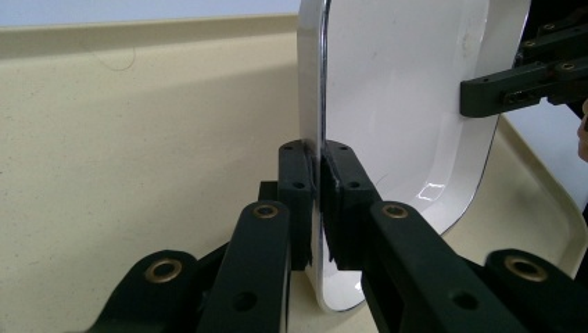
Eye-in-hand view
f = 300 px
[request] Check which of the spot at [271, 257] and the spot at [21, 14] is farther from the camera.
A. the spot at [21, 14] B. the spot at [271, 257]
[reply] A
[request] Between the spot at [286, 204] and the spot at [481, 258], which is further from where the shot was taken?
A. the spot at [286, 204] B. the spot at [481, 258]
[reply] B
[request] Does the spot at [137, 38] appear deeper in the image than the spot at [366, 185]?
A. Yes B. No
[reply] A
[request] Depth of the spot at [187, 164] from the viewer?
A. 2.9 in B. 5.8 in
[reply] B
